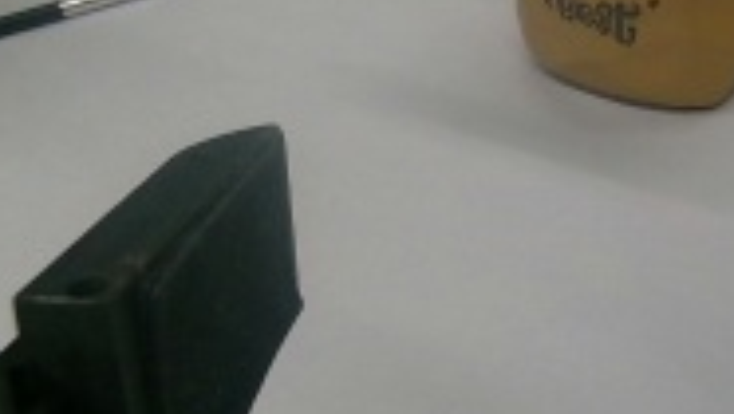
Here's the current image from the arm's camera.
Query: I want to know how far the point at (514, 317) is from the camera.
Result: Estimated at 20.5 cm.
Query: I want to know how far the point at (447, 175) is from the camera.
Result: Estimated at 24.9 cm.
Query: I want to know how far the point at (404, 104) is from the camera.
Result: Estimated at 28.1 cm.
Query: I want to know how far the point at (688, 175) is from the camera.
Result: Estimated at 22.4 cm.
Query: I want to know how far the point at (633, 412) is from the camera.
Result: Estimated at 17.7 cm.
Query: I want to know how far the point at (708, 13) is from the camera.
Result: Estimated at 22.0 cm.
